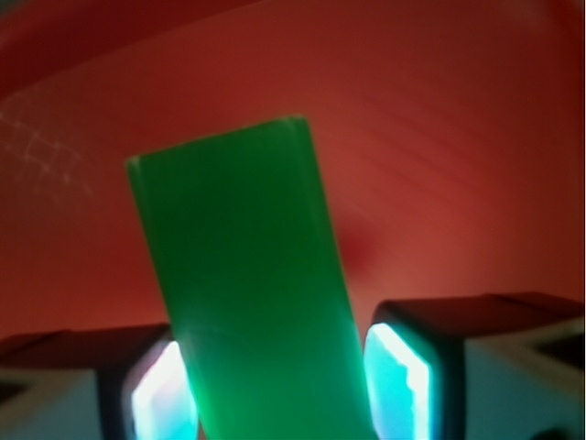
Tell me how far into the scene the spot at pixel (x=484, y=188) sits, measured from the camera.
approx. 0.098 m
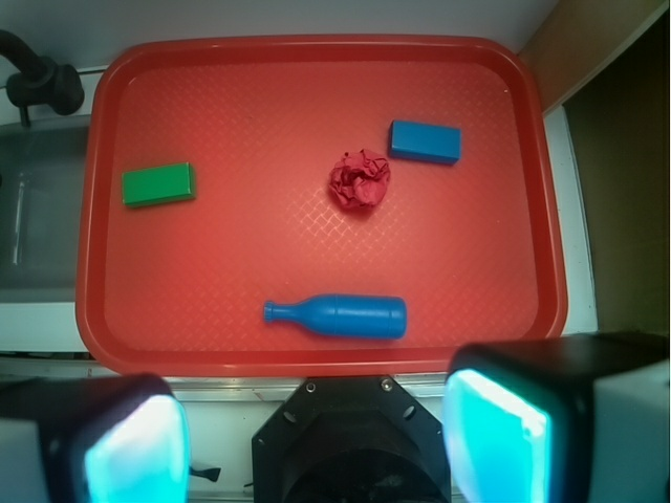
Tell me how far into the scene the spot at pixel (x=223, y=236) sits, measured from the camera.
approx. 0.298 m
